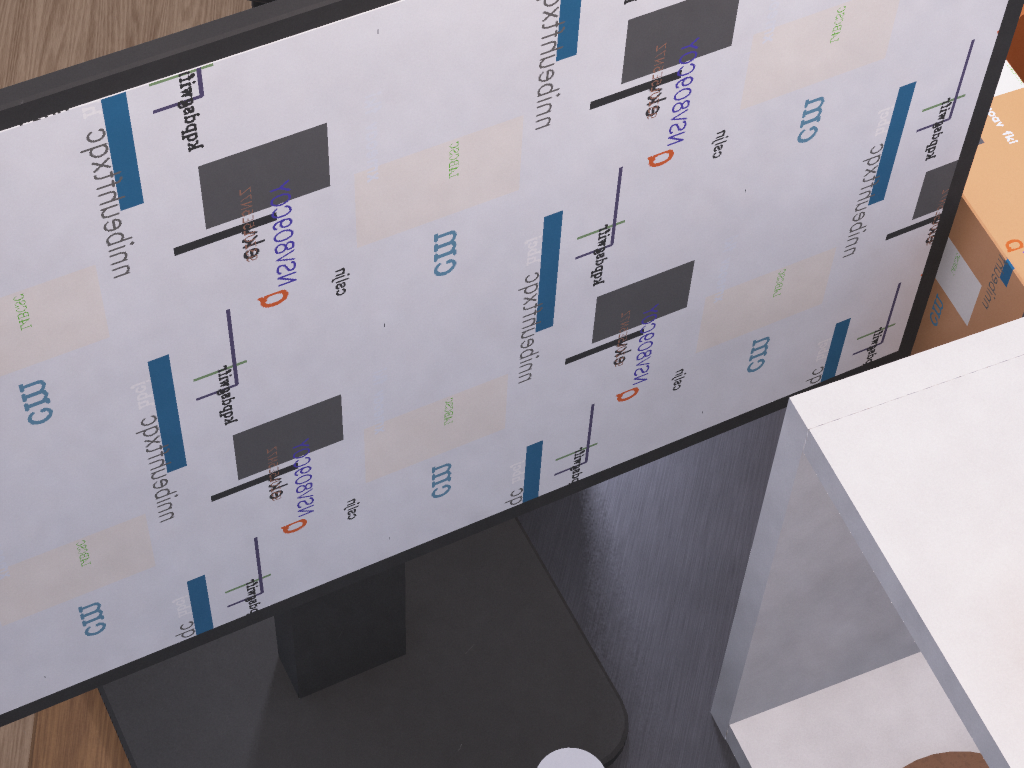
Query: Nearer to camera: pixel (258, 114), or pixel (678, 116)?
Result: pixel (258, 114)
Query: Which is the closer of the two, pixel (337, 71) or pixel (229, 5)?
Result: pixel (337, 71)
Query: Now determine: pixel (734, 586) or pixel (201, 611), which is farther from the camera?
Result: pixel (734, 586)
